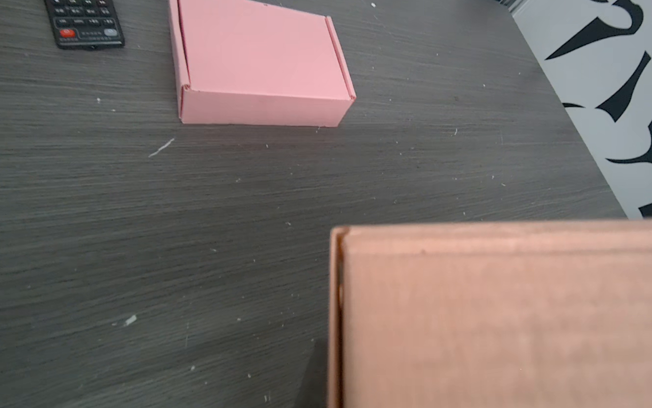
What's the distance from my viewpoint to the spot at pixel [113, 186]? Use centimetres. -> Roughly 23.8 cm.
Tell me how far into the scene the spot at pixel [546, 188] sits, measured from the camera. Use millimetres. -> 458 mm from the camera.
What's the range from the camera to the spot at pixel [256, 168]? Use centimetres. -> Its depth is about 28.7 cm.
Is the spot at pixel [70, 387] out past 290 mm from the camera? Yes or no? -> No.
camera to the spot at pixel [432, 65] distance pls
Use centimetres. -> Maybe 45.7 cm.
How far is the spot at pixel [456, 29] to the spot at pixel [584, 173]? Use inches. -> Looks like 12.1 in.
